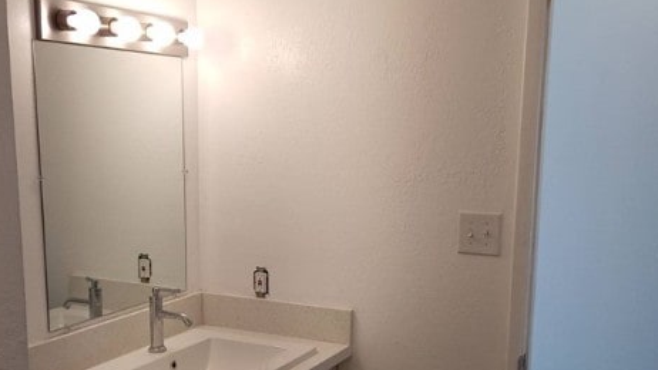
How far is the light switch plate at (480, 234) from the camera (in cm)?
235.2
